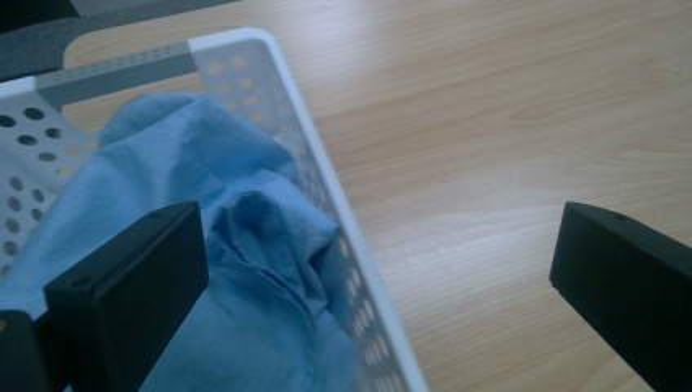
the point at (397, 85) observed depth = 0.282 metres
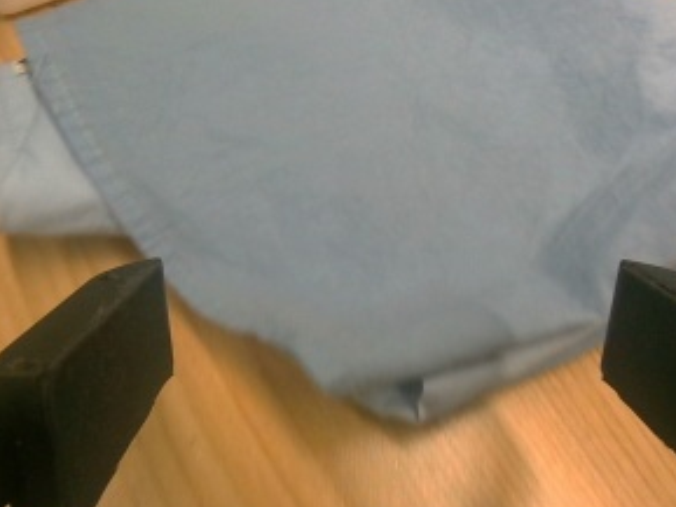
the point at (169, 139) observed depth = 0.174 metres
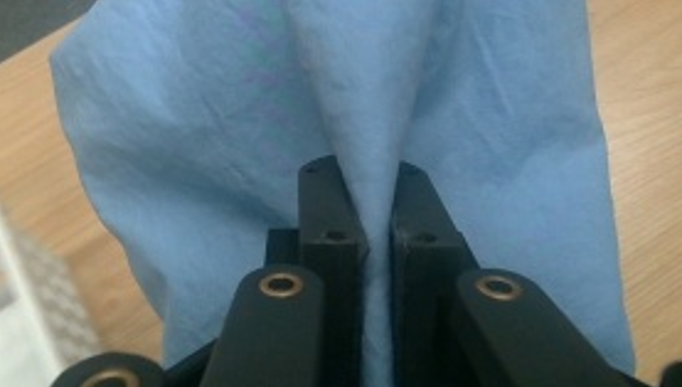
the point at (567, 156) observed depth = 0.132 metres
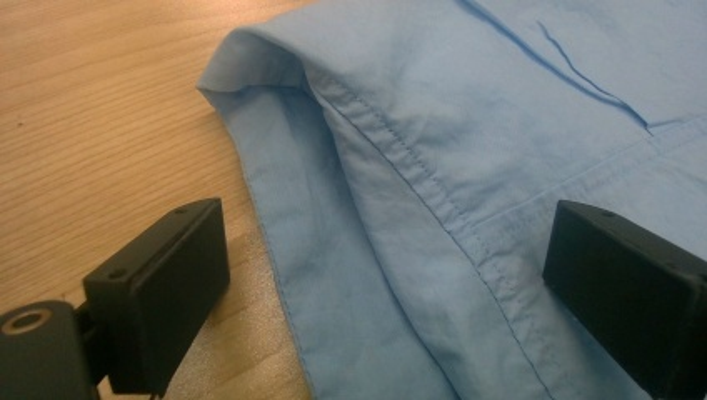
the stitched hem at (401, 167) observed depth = 0.092 metres
